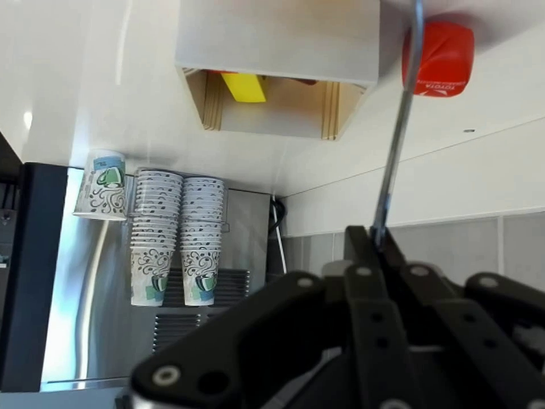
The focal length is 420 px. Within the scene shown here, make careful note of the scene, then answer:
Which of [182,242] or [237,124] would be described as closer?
[237,124]

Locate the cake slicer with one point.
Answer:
(398, 133)

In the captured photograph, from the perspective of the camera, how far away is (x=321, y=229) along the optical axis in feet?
3.15

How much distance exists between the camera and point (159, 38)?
364 mm

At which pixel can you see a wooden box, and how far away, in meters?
[275,34], 0.279 meters

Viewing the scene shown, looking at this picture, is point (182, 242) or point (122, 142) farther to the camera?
point (182, 242)

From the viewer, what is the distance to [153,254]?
33.92 inches

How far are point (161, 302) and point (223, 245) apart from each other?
0.777ft

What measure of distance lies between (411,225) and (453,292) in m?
0.59

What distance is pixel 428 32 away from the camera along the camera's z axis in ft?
0.97

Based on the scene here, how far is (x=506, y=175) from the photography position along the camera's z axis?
0.52 metres

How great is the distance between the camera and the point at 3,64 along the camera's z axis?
1.436 ft

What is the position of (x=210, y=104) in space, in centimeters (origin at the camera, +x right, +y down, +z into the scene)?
(-5.7, -9.3, 38.9)

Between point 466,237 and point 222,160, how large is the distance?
0.44m

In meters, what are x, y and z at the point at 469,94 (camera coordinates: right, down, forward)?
(0.206, -0.115, 0.428)

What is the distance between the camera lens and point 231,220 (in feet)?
3.53

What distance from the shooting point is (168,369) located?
0.09 m

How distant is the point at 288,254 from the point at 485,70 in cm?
79.4

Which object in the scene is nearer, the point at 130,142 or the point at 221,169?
the point at 130,142
